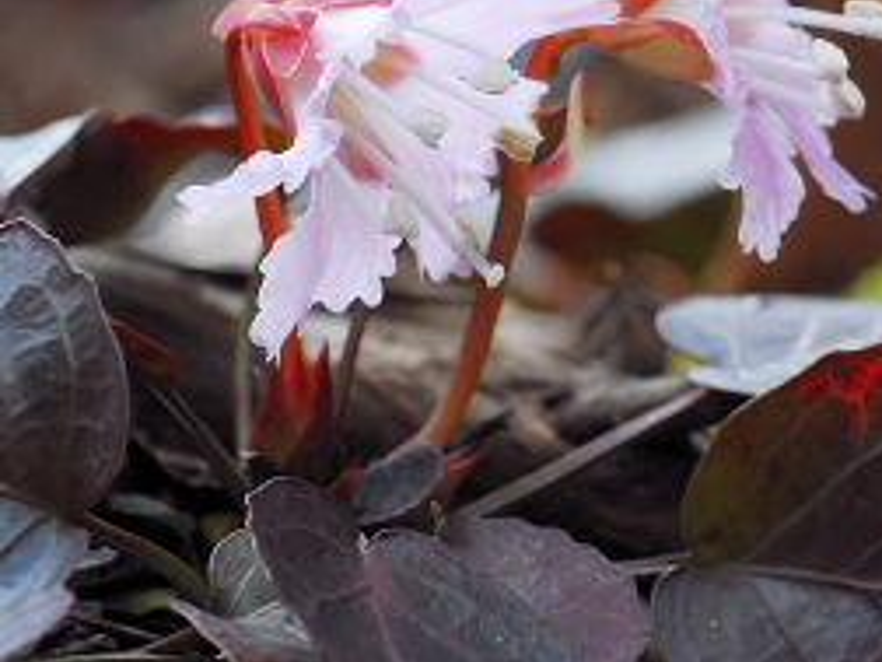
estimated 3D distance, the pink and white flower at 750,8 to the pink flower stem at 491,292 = 1 in
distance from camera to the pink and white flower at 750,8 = 6 in
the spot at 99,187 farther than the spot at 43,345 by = 1 in
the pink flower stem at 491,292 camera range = 6 in
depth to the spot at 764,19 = 6 in
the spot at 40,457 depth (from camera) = 5 in
